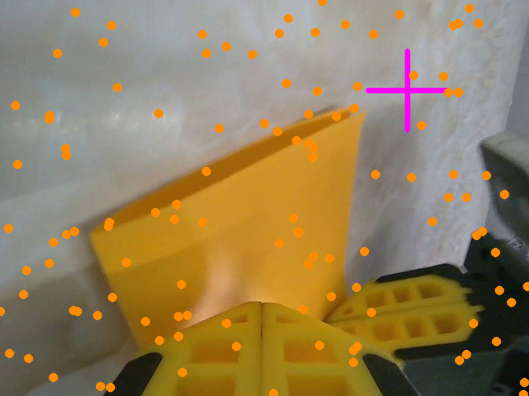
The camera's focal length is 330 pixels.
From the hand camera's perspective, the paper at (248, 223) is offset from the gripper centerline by 2.4 centimetres up.
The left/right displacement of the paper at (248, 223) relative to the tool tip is 0.4 centimetres to the left.
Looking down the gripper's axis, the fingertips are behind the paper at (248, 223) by 1.4 centimetres.
